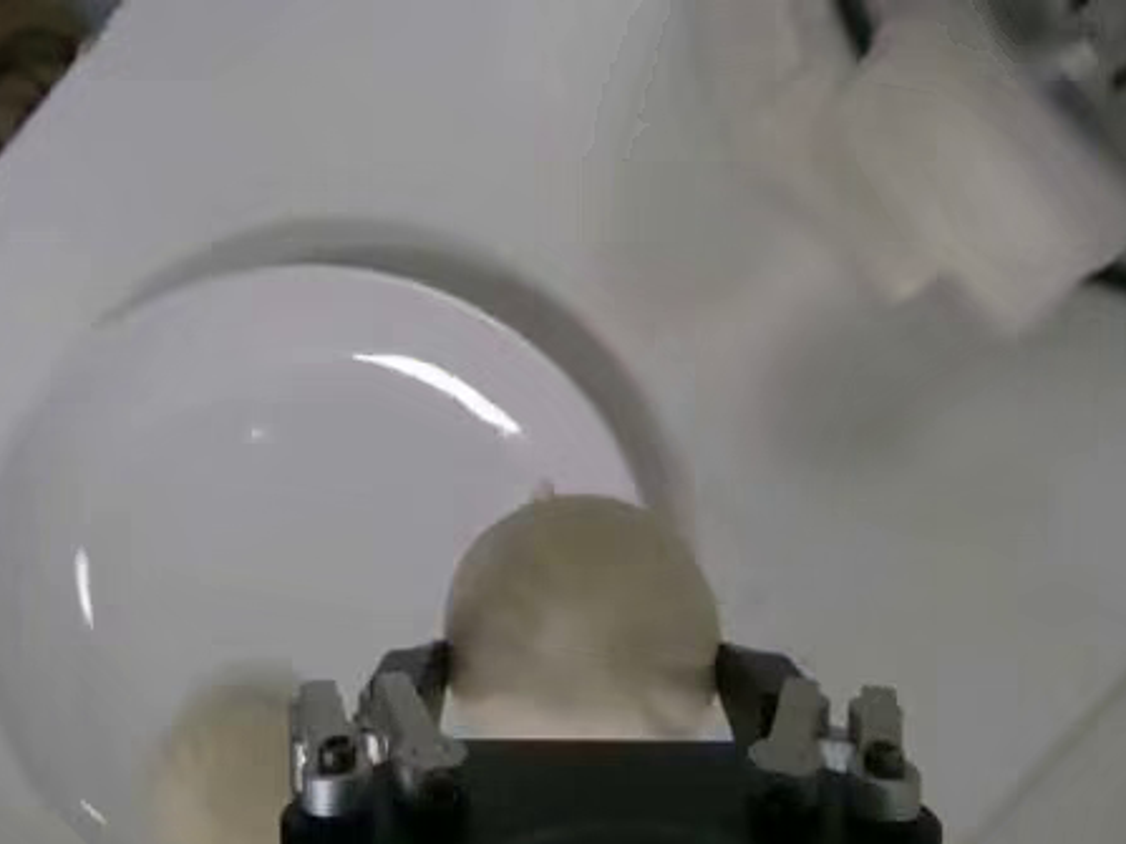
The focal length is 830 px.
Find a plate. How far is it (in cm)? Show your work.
Location: (285, 437)
Endpoints: (35, 786), (466, 303)
Apparent size = sqrt((466 - 35)^2 + (786 - 303)^2) = 647 px
Real size ≈ 31.6 cm
Distance = focal length * real size / apparent size = 830 * 31.6 / 647 = 40.5 cm
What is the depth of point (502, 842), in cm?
13.7
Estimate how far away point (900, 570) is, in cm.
43.0
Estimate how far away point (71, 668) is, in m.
0.397
